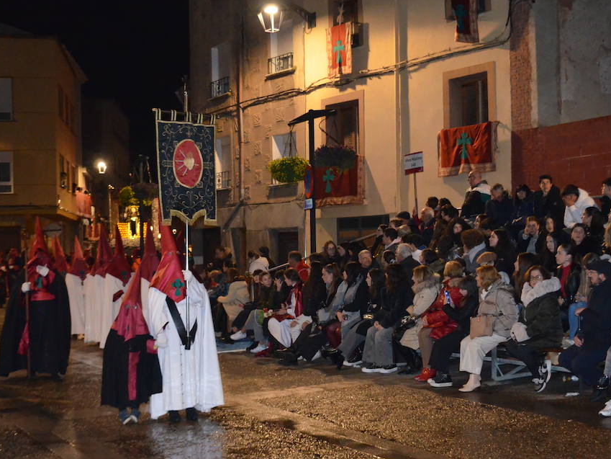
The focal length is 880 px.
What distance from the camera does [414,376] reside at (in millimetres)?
12316

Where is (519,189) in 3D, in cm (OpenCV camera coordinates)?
(363, -68, 1489)

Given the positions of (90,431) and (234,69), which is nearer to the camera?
(90,431)

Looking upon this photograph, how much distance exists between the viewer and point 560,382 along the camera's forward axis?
36.8 feet

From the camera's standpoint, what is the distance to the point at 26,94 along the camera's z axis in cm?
3875

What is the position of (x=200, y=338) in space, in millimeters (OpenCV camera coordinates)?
(-1160, 1202, 9765)

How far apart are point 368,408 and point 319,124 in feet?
53.7

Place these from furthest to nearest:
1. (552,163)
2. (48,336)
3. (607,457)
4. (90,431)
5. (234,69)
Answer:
(234,69) > (552,163) > (48,336) > (90,431) > (607,457)

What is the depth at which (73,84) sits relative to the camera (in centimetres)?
4748

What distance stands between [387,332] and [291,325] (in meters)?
2.43

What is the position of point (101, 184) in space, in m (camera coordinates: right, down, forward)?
(-14.55, -3.16, 63.57)

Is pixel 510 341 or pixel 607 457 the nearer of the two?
pixel 607 457

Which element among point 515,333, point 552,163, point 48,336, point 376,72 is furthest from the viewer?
point 376,72

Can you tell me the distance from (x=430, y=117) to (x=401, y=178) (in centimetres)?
179

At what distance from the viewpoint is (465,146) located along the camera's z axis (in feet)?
67.6

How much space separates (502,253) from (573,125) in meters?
5.76

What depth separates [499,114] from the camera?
2001 cm

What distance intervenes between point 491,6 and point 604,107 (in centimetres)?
343

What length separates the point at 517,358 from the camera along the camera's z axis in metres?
11.2

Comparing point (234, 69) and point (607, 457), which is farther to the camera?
point (234, 69)

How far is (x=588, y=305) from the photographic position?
10032 mm

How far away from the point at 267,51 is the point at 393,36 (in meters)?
5.85

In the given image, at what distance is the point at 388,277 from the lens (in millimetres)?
12988
